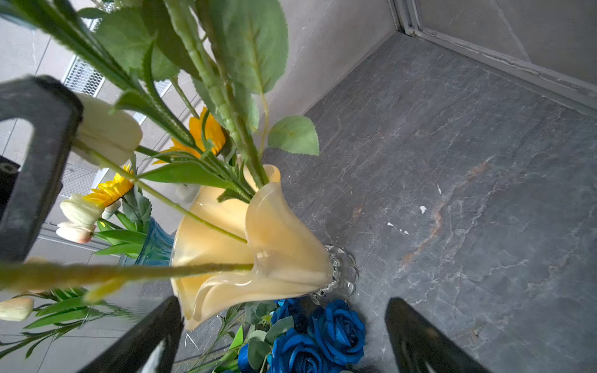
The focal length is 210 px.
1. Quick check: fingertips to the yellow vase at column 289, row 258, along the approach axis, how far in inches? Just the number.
3.3
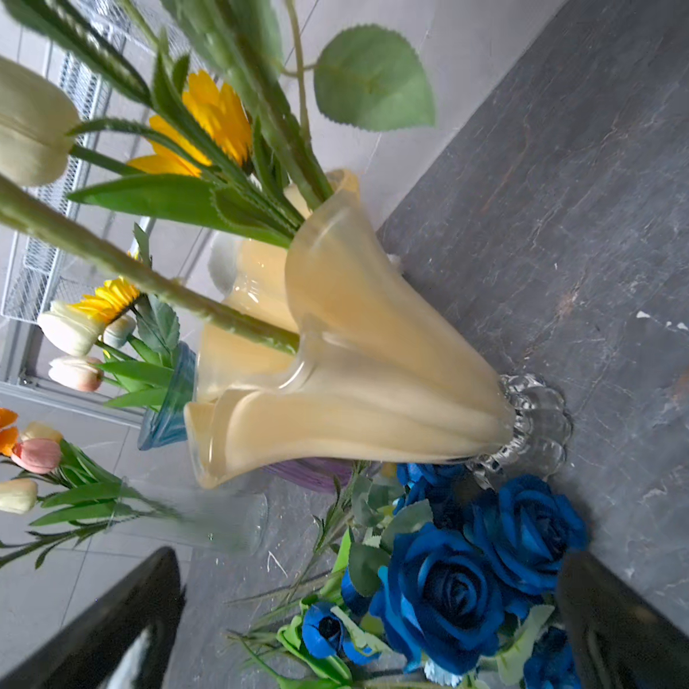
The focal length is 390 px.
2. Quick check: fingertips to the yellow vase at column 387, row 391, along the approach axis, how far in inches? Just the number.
3.4
